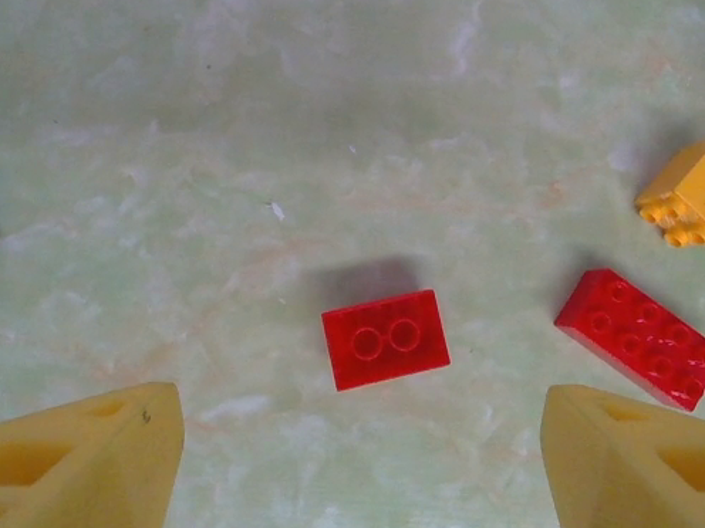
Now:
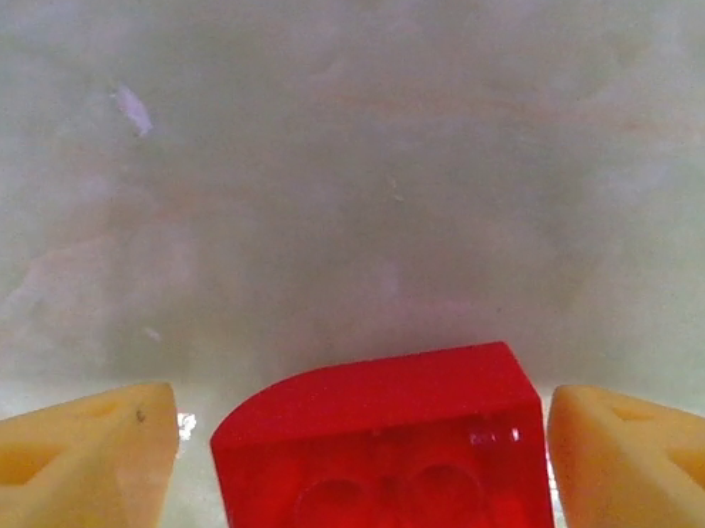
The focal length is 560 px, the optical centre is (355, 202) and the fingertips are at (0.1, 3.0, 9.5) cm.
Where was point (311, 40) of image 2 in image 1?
[343, 184]
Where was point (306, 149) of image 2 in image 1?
[343, 223]
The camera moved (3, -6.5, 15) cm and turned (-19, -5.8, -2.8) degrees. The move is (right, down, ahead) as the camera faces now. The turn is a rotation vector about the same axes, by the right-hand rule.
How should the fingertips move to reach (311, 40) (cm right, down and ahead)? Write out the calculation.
In image 1: (343, 184)
Lens distortion: small
Corrected for the turn = (343, 184) rotated by (19, 5.8, 2.8) degrees = (407, -11)
Disparity in x = 407 - 311 = 96 px
Pixels from centre = 407 - 355 = 52 px
Depth = (focal length * move right - pixels from centre * move ahead) / disparity = (560 * 3 - 52 * 15) / 96 = (1680 - 780) / 96 = 900 / 96 = 9.4 cm
Right of the camera = (x - centre x) * depth / focal length = (311 - 355) * 9.4 / 560 = -0.7 cm
Down from the camera = (y - centre y) * depth / focal length = (40 - 202) * 9.4 / 560 = -2.7 cm
Offset = (right, down, depth) - fingertips = (-0.7, -2.7, 9.4) - (0.1, 3.0, 9.5) = (-0.8, -5.7, -0.1) cm
Between the fingers? no
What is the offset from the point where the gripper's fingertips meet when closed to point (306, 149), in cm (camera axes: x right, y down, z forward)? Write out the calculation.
In image 1: (343, 223)
Lens distortion: small
Corrected for the turn = (343, 223) rotated by (19, 5.8, 2.8) degrees = (405, 33)
Disparity in y = 33 - 149 = -116 px
Pixels from centre = 33 - 202 = -169 px
Depth = (focal length * move down - pixels from centre * move ahead) / disparity = (560 * (-6.5) - (-169) * 15) / (-116) = (-3640 - (-2535)) / (-116) = -1105 / (-116) = 9.5 cm
Right of the camera = (x - centre x) * depth / focal length = (306 - 355) * 9.5 / 560 = -0.8 cm
Down from the camera = (y - centre y) * depth / focal length = (149 - 202) * 9.5 / 560 = -0.9 cm
Offset = (right, down, depth) - fingertips = (-0.8, -0.9, 9.5) - (0.1, 3.0, 9.5) = (-0.9, -3.9, 0.0) cm
Between the fingers? no
